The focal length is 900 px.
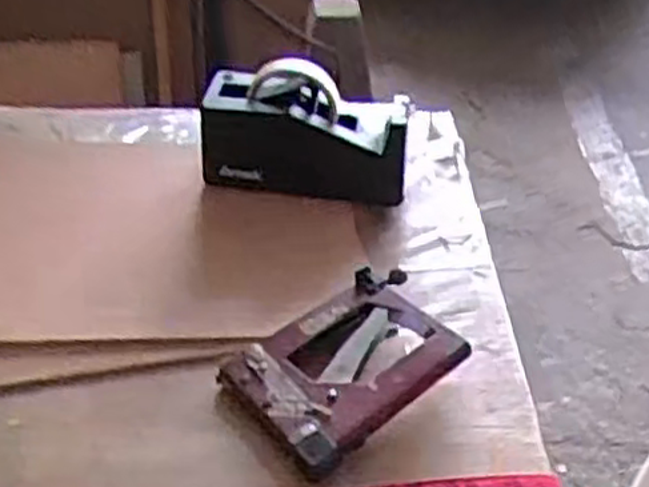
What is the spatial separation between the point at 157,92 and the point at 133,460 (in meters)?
1.294

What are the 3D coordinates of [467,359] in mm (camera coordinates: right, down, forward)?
(114, 93, 717)

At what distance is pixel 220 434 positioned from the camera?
0.660 meters

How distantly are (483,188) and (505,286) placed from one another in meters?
0.356

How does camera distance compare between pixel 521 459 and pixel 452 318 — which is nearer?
pixel 521 459

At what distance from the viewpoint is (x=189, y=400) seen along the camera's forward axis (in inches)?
27.05

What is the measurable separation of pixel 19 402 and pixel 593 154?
2005mm

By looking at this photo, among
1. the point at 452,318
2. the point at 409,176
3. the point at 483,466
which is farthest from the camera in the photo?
the point at 409,176

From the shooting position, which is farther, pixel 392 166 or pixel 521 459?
pixel 392 166

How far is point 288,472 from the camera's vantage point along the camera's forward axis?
626 millimetres

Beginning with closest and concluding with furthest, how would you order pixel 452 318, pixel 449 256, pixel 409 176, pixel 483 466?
1. pixel 483 466
2. pixel 452 318
3. pixel 449 256
4. pixel 409 176

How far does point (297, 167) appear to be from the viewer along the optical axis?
87.8cm

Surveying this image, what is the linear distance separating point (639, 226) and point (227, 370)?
5.629 feet

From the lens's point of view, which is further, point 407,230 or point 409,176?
point 409,176

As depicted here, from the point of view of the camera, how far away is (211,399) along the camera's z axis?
0.686 meters

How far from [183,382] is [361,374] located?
14.0 cm

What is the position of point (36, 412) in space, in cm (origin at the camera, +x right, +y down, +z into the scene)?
(-21.4, 12.6, 67.5)

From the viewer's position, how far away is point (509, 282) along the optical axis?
6.569 feet

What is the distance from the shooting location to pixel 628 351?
180.4 cm

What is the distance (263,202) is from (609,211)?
5.060 ft

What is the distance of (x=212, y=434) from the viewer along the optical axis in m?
0.661

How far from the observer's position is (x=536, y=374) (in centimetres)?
174.9

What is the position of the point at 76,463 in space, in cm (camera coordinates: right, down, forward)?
(-17.7, 15.7, 64.6)
